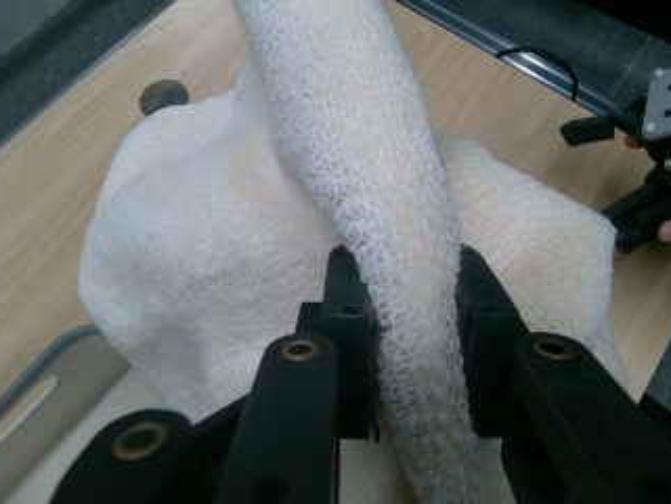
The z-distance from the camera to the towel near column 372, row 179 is 9.1 cm.
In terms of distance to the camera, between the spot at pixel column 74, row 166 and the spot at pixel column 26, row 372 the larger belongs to the spot at pixel column 74, row 166.
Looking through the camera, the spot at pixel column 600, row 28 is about 124.5 cm away.
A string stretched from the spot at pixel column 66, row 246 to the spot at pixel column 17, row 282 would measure 4.8 cm.
